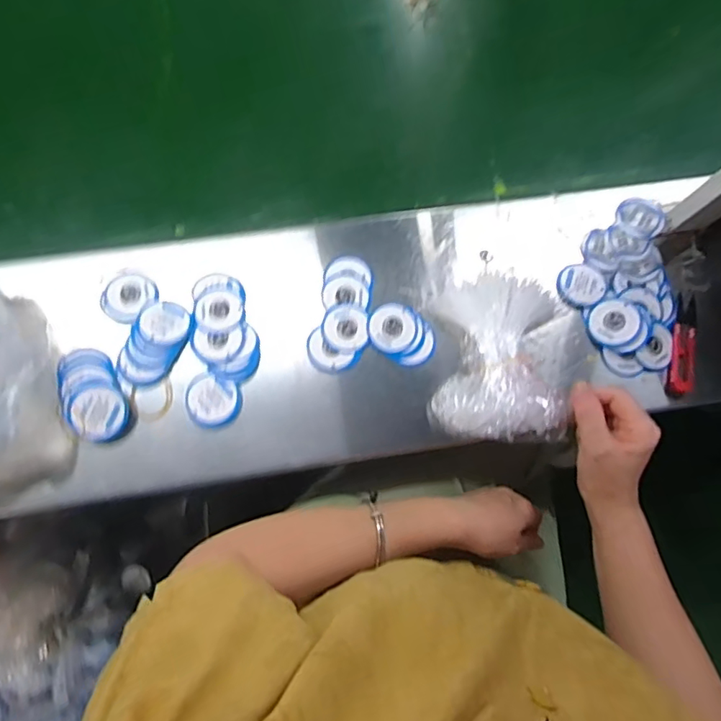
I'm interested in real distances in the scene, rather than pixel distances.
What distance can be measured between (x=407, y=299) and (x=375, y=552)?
236 millimetres

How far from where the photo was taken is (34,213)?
559 millimetres

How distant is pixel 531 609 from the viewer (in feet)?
1.191

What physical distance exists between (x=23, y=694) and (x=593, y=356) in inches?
33.15

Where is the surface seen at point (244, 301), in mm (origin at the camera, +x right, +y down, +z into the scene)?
(-112, -57, 519)

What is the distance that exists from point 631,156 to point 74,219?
606mm

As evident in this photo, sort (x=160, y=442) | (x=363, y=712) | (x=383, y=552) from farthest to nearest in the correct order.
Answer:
(x=160, y=442)
(x=383, y=552)
(x=363, y=712)

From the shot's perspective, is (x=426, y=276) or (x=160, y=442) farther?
(x=426, y=276)

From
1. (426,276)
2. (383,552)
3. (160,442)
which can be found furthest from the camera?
(426,276)

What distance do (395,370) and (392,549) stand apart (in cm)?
16.0

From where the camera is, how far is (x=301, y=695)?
226 mm

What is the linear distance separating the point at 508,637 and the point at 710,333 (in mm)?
396

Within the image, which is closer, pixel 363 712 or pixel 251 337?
pixel 363 712

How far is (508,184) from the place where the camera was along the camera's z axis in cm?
58.4

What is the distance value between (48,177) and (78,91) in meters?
0.113

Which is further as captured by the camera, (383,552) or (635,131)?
(635,131)

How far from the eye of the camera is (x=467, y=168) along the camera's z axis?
0.590 metres

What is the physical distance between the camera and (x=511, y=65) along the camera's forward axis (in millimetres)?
617

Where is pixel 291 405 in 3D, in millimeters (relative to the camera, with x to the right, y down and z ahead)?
(-64, 41, 495)

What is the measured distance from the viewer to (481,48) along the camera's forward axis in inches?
24.67

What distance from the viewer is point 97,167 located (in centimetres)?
58.8

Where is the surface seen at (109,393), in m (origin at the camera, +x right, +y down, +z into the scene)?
(-0.223, 0.029, 0.478)

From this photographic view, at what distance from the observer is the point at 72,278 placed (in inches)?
20.71
